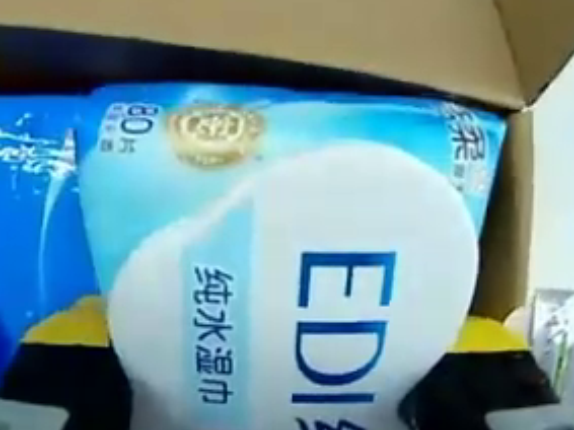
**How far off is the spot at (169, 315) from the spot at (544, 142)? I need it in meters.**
around 0.231m

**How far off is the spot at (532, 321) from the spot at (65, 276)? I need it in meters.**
around 0.223m

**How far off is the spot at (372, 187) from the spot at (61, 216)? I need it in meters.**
around 0.114m

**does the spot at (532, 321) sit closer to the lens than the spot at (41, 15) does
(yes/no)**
no

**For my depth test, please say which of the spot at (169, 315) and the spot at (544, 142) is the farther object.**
the spot at (544, 142)

